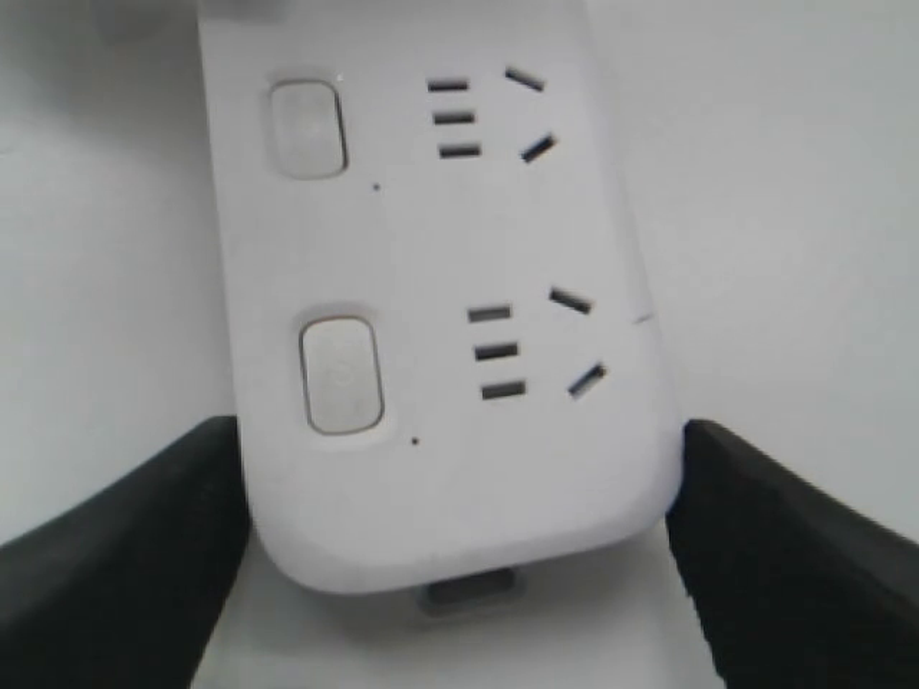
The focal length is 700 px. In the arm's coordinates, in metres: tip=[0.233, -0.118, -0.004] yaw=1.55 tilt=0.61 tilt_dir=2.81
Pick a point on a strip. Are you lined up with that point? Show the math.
Strip: at (444, 474)
Going straight down, the gripper lands at: (466, 501)
Error right in the image ≈ -0.008 m
Error up in the image ≈ 0.005 m
Image right, in the arm's axes = (cos(yaw), sin(yaw)) = (cos(1.55), sin(1.55)) = (0.021, 1.000)
Image up, in the arm's axes = (-sin(yaw), cos(yaw)) = (-1.000, 0.021)
Move = error right × image right + error up × image up = -0.008 × (0.021, 1.000) + 0.005 × (-1.000, 0.021) = (-0.005, -0.008) m
Target = tip + move = (0.233, -0.118) + (-0.005, -0.008) = (0.228, -0.126) m
Length of the move = √((-0.005)² + (-0.008)²) = 0.009 m
Lined up (within 0.02 m)? 0.009 < 0.02, so yes
